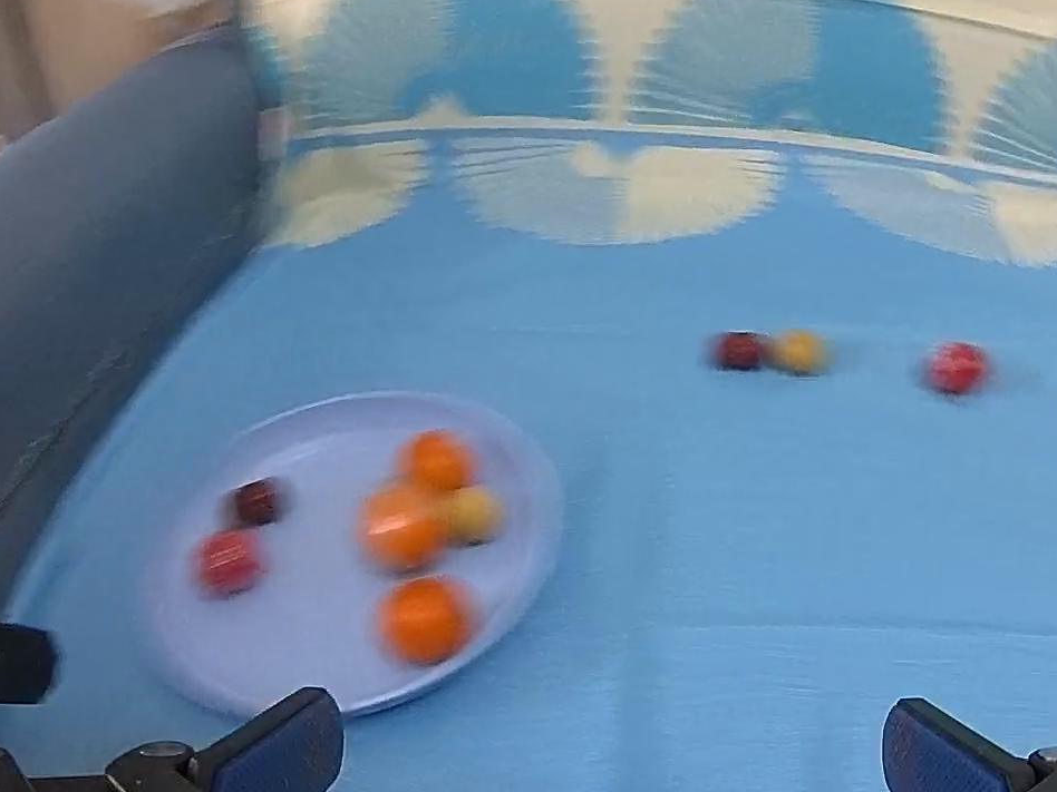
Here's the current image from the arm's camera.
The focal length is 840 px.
Input: Would you mind estimating how wide the large orange near column 426, row 615 is?
Output: Around 3.8 cm
Input: What's the depth of the light blue plate near column 301, row 631 in this frame?
Output: Around 35.0 cm
